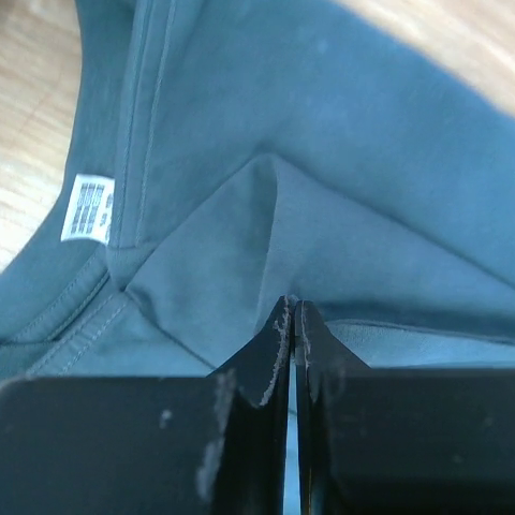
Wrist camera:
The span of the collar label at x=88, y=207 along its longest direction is 2.5 centimetres.
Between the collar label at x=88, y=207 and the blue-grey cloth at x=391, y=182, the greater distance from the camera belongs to the blue-grey cloth.
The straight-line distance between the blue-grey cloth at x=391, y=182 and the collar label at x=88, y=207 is 11.9 centimetres.
